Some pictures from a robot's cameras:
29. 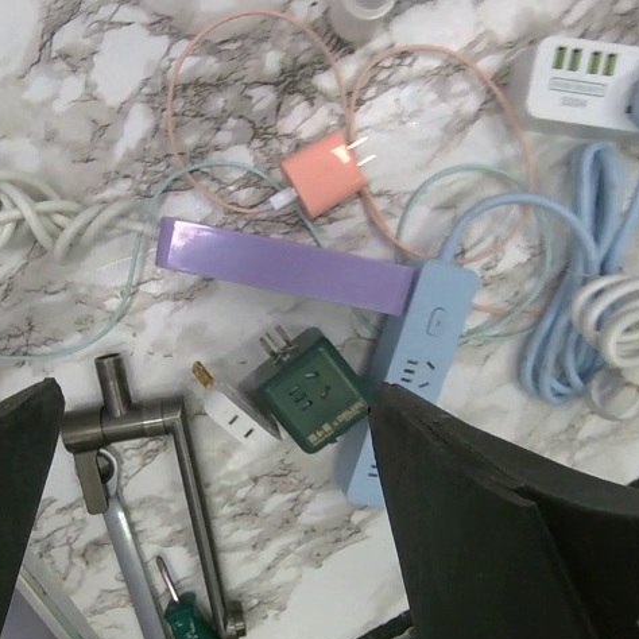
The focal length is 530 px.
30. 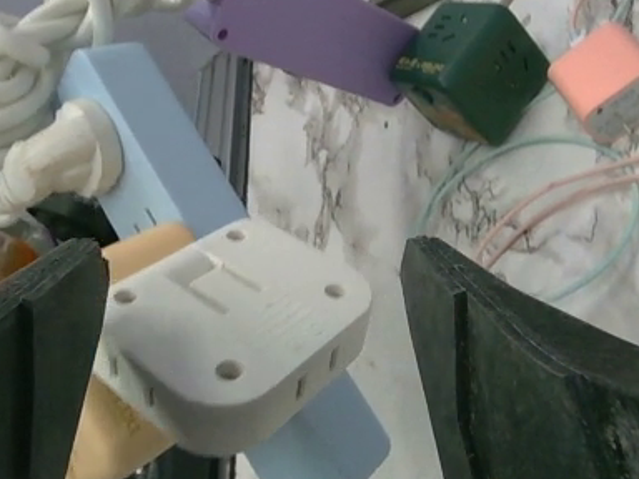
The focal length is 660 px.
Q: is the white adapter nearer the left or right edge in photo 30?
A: left
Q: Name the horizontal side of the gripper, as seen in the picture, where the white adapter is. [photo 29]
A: right
